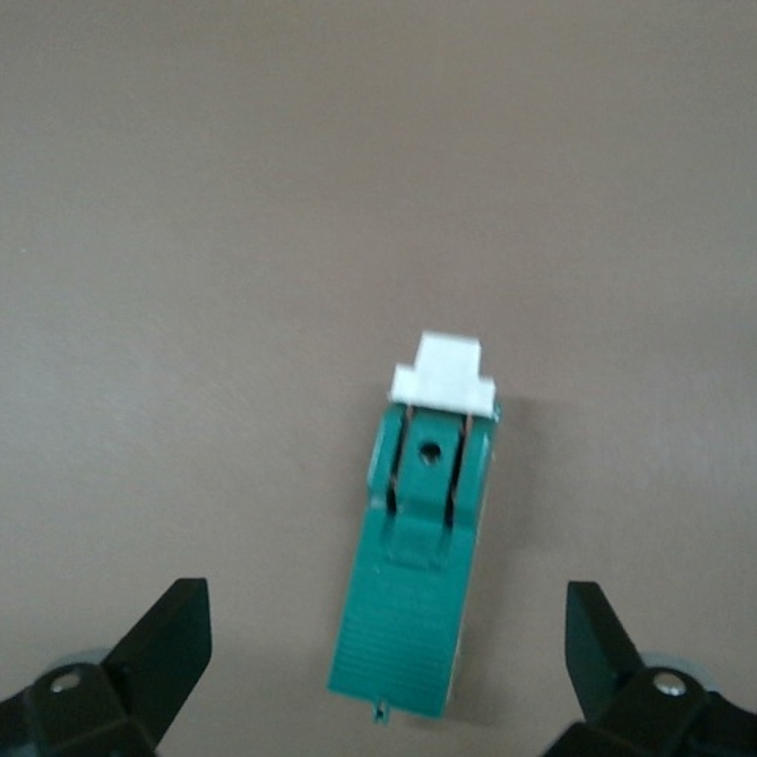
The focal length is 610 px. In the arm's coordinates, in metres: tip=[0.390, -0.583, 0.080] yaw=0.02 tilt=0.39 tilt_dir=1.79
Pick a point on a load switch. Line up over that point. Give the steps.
Load switch: at (418, 592)
Going straight down, the gripper lands at: (414, 604)
Gap right in the picture ≈ 0.002 m
Gap up in the picture ≈ 0.005 m
Picture right, in the arm's axes = (cos(yaw), sin(yaw)) = (cos(0.02), sin(0.02)) = (1.000, 0.020)
Picture up, in the arm's axes = (-sin(yaw), cos(yaw)) = (-0.020, 1.000)
Move = gap right * picture right + gap up * picture up = 0.002 * (1.000, 0.020) + 0.005 * (-0.020, 1.000) = (0.002, 0.005) m
Goal = tip + move = (0.390, -0.583) + (0.002, 0.005) = (0.392, -0.578) m
Length of the move = sqrt(0.002^2 + 0.005^2) = 0.005 m
Lined up before the move (within 0.02 m)? 0.005 < 0.02, so yes
